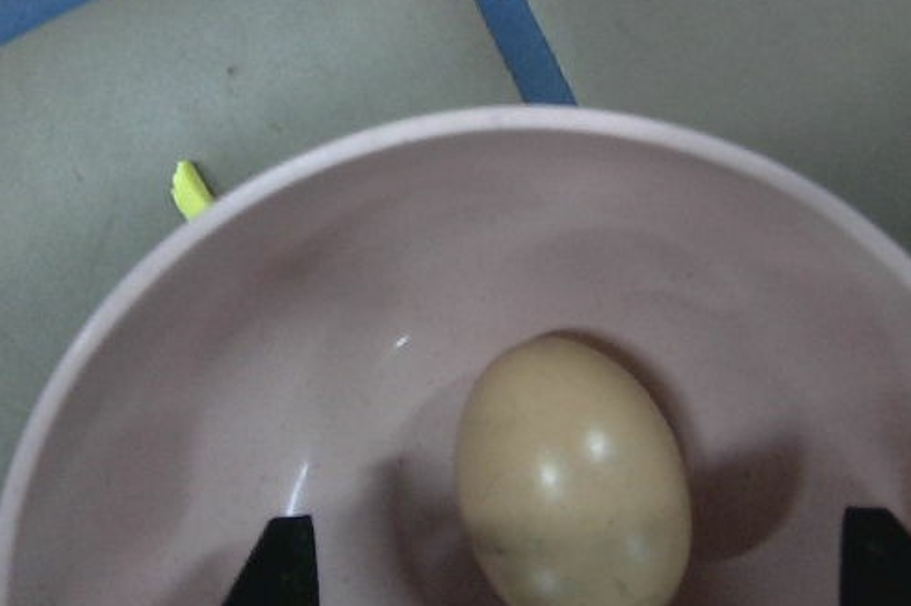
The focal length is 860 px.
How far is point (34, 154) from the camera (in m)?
0.184
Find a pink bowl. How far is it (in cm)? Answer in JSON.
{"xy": [240, 336], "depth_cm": 15.5}
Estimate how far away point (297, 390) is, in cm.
17.4
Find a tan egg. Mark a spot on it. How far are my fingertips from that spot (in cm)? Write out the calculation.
Where the fingertips would meet: at (572, 534), depth ≈ 16.0 cm
Tan egg: at (572, 490), depth ≈ 15.4 cm
Forward = object depth − fingertip depth = 15.4 − 16.0 = -0.6 cm
Right of the fingertips ≈ 0.0 cm
Down from the fingertips ≈ -1.0 cm
Total distance = √(forward² + right² + down²) = √((-0.6)² + 0.0² + (-1.0)²) = 1.2 cm
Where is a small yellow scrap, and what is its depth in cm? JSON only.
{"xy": [186, 189], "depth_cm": 18.2}
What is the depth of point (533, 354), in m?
0.165
